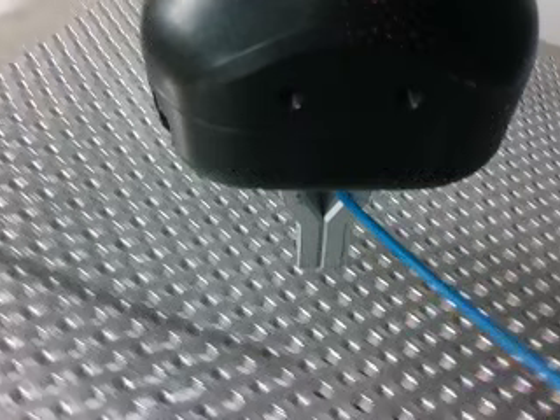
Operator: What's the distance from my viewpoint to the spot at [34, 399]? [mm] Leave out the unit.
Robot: 236
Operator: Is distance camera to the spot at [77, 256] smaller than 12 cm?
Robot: nope
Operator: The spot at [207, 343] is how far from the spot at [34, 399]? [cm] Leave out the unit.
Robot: 8.2
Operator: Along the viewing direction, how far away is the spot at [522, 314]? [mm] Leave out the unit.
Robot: 320
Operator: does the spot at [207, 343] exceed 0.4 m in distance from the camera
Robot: nope
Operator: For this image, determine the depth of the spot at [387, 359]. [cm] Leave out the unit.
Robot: 28.4
